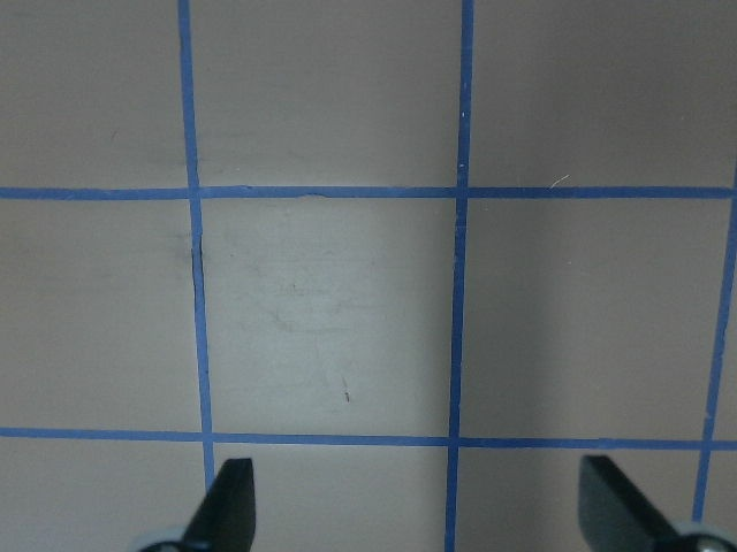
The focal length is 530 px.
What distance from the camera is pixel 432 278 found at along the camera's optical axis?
0.487 m

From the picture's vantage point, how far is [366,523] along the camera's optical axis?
533 mm

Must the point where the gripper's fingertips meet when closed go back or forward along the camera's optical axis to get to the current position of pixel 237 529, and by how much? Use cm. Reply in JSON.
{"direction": "back", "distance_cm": 3.1}

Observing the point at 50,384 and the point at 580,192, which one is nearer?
the point at 580,192

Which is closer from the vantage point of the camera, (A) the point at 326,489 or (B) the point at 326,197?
(B) the point at 326,197

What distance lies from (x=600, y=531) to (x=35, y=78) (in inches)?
21.40

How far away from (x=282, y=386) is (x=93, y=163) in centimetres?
26.7

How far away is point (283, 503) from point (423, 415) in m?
0.167

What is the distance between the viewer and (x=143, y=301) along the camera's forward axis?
501 mm

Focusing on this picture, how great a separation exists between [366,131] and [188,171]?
0.538ft

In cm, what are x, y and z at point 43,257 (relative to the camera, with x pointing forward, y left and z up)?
(49.6, 30.9, 1.7)

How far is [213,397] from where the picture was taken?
515mm

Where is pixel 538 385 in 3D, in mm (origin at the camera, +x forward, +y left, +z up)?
(501, -155, -104)

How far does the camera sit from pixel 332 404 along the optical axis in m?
0.512

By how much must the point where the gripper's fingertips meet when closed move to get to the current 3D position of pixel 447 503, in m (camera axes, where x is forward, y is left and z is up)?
(0.365, -0.061, -0.167)

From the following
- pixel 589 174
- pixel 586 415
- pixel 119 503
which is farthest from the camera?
pixel 119 503

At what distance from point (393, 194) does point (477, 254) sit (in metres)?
0.093

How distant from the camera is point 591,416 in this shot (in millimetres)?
504

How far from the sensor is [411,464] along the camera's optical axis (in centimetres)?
52.0

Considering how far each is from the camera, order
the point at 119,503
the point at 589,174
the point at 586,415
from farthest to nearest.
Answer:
the point at 119,503, the point at 586,415, the point at 589,174

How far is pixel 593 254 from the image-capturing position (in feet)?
1.566

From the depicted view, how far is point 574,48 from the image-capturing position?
1.469ft

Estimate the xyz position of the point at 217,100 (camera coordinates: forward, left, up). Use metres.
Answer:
(0.466, 0.137, 0.153)

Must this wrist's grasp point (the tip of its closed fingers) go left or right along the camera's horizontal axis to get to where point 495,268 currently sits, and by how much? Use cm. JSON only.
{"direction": "right", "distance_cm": 9.9}

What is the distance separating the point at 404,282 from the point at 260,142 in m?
0.180

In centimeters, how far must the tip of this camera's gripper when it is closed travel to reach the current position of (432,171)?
34.6

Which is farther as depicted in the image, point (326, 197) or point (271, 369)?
point (271, 369)
